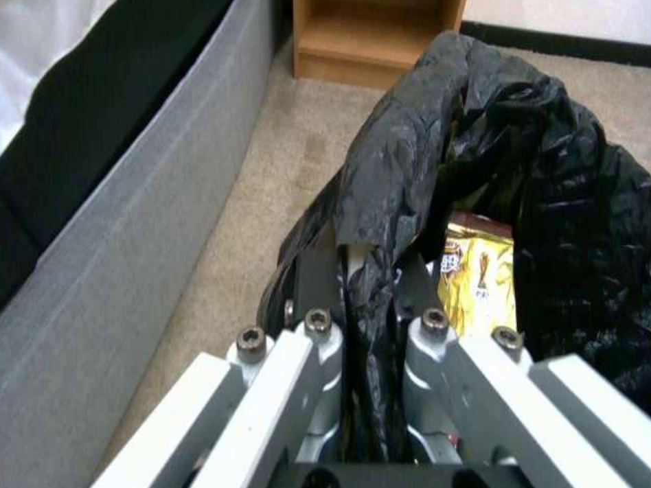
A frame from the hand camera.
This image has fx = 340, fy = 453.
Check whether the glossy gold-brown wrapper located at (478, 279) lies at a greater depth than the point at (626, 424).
yes
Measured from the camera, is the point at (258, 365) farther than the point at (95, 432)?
no
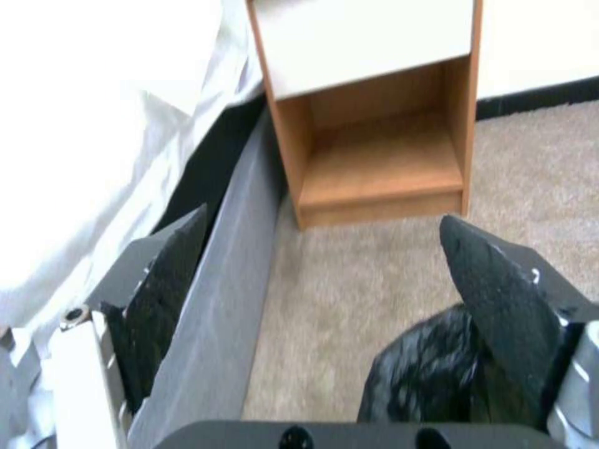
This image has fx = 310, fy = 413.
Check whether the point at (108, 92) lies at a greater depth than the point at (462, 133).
no
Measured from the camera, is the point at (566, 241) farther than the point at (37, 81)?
yes
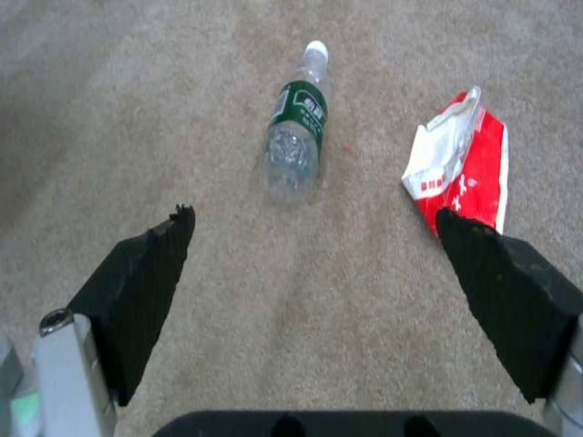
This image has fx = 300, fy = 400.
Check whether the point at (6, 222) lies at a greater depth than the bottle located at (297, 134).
yes
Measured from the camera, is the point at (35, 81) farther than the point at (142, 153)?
yes
